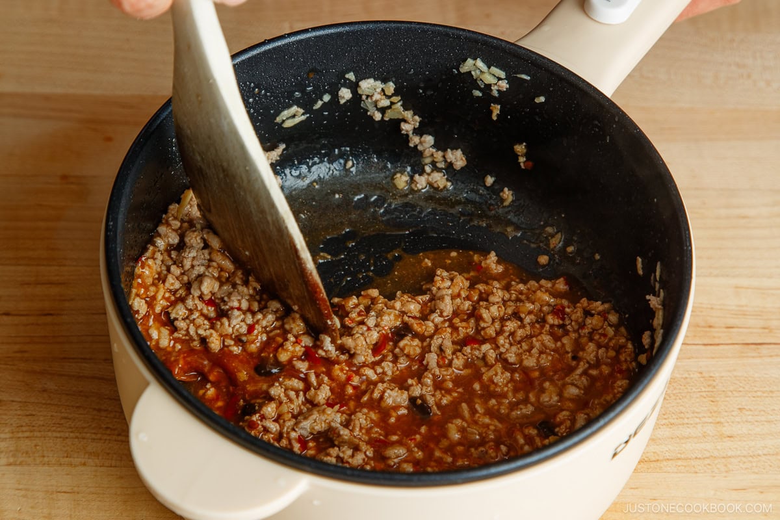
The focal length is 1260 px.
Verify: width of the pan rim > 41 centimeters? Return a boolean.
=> false
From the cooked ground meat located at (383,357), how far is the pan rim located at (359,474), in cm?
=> approx. 10.8 centimeters
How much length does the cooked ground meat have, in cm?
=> approx. 17.8 centimeters
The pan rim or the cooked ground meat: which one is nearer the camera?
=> the pan rim
